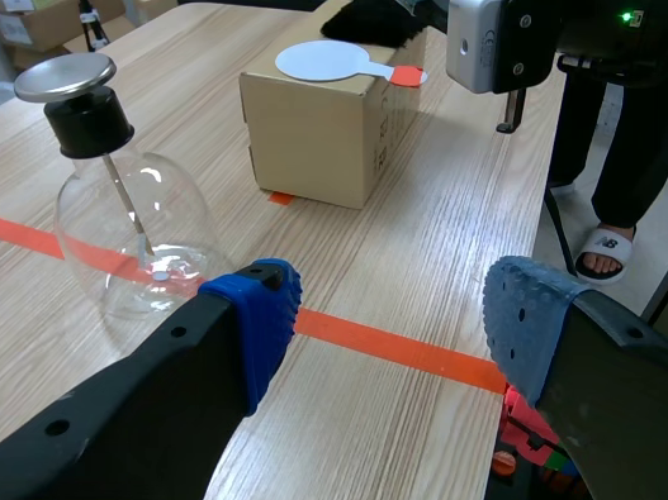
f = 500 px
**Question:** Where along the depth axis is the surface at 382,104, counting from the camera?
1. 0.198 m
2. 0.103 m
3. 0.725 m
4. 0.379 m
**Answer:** 4. 0.379 m

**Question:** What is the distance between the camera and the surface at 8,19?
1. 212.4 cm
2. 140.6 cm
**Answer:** 1. 212.4 cm

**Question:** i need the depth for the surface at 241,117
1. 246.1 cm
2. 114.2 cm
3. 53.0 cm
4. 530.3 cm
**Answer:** 3. 53.0 cm

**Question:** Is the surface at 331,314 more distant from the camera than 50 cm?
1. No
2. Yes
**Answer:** 1. No

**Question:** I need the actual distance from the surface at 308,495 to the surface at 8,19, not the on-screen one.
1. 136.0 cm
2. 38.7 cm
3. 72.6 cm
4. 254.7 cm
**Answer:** 4. 254.7 cm

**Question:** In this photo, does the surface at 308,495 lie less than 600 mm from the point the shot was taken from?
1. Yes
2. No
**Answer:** 1. Yes

